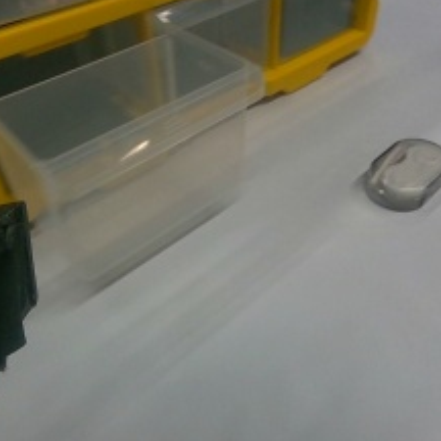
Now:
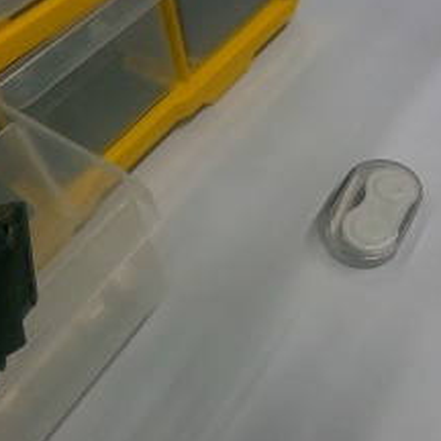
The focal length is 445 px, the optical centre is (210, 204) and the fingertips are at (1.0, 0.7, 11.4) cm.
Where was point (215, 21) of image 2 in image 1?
[305, 30]
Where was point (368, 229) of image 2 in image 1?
[404, 178]
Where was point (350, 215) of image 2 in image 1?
[391, 169]
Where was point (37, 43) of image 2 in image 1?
out of view
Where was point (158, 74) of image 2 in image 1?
[255, 55]
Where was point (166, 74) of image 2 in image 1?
[260, 58]
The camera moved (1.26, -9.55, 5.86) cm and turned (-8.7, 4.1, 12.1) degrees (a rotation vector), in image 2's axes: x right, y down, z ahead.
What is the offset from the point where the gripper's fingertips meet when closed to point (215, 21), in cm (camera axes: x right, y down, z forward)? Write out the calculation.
Same point in image 1: (305, 30)
Lens distortion: small
Corrected for the turn = (305, 30) rotated by (8.7, -4.1, -12.1) degrees = (230, -65)
Shift in y = -65 − 21 = -86 px
Pixels from centre = -65 − 204 = -269 px
Depth = (focal length × move down − pixels from centre × move ahead) ÷ shift = (445 × (-9.55) − (-269) × 5.86) ÷ (-86) = (-4249.75 − (-1576.34)) ÷ (-86) = -2673.41 ÷ (-86) = 31.1 cm
Right of the camera = (x − centre x) × depth ÷ focal length = (215 − 210) × 31.1 ÷ 445 = 0.3 cm
Down from the camera = (y − centre y) × depth ÷ focal length = (21 − 204) × 31.1 ÷ 445 = -12.8 cm
Offset = (right, down, depth) − fingertips = (0.3, -12.8, 31.1) − (1.0, 0.7, 11.4) = (-0.7, -13.5, 19.7) cm
Between the fingers? no
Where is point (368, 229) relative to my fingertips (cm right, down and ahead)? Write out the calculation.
Same point in image 1: (404, 178)
Lens distortion: small
Corrected for the turn = (404, 178) rotated by (8.7, -4.1, -12.1) degrees = (355, 74)
Shift in y = 74 − 229 = -155 px
Pixels from centre = 74 − 204 = -130 px
Depth = (focal length × move down − pixels from centre × move ahead) ÷ shift = (445 × (-9.55) − (-130) × 5.86) ÷ (-155) = (-4249.75 − (-761.8)) ÷ (-155) = -3487.95 ÷ (-155) = 22.5 cm
Right of the camera = (x − centre x) × depth ÷ focal length = (368 − 210) × 22.5 ÷ 445 = 8.0 cm
Down from the camera = (y − centre y) × depth ÷ focal length = (229 − 204) × 22.5 ÷ 445 = 1.3 cm
Offset = (right, down, depth) − fingertips = (8.0, 1.3, 22.5) − (1.0, 0.7, 11.4) = (7.0, 0.6, 11.1) cm
Between the fingers? no
